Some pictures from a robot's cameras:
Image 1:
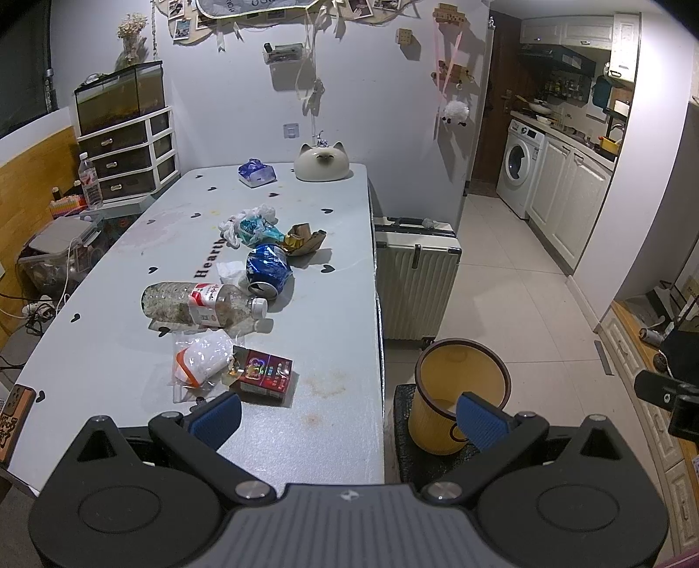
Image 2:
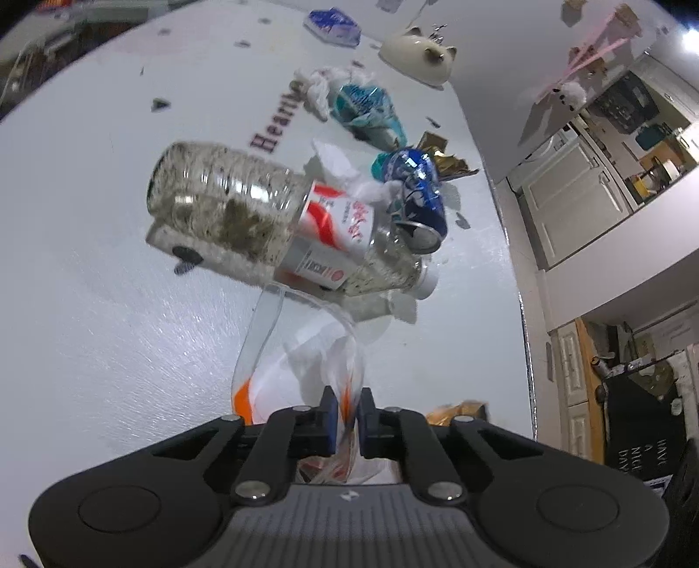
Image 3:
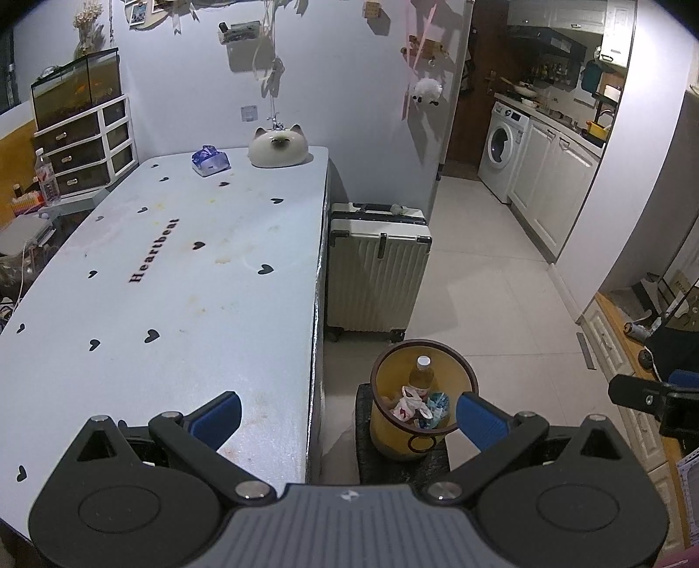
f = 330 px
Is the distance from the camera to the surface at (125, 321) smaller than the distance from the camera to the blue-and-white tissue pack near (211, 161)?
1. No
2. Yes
2

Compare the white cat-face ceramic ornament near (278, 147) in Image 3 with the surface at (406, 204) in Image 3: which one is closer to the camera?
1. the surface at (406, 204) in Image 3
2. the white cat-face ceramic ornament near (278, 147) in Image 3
2

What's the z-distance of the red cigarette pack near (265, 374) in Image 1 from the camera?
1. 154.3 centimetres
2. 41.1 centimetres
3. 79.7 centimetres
2

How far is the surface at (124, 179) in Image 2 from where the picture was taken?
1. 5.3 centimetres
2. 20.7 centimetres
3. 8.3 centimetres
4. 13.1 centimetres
2

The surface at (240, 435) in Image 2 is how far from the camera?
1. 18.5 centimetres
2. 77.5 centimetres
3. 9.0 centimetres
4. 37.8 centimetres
3

